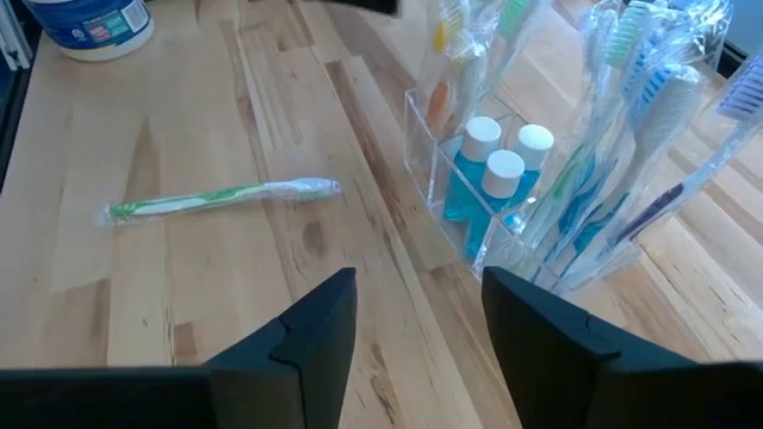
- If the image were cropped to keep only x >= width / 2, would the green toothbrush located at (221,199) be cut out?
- Yes
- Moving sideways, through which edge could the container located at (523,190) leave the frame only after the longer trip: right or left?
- Left
